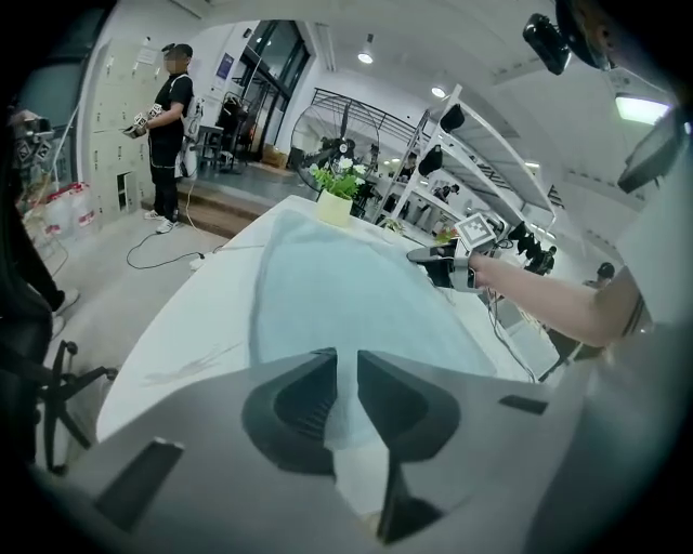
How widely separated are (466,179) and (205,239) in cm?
272.4

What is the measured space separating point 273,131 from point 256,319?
668.6cm

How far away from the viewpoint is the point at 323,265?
234 millimetres

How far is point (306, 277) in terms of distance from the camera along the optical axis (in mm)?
195

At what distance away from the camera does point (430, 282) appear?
0.378 m

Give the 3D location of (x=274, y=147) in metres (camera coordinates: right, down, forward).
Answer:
(-2.249, -3.995, 4.181)

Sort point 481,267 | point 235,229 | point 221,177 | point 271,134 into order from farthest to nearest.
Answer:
point 271,134, point 221,177, point 235,229, point 481,267

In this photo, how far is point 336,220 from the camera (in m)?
0.448

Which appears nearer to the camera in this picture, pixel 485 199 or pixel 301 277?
pixel 301 277

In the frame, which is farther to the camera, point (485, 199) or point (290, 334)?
point (485, 199)

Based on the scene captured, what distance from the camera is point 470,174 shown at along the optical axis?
1175 millimetres

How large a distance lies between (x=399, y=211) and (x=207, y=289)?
54.74 inches

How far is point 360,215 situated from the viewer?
2733mm

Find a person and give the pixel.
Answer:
(167, 120)

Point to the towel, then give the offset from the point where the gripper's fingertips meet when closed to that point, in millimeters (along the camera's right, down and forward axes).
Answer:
(326, 291), offset (-30, -33, 75)

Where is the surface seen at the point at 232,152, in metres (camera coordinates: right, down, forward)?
(-2.434, -2.620, 2.605)

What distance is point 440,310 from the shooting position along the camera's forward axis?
25.1cm

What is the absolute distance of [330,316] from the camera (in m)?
0.159

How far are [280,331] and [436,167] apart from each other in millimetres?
1438
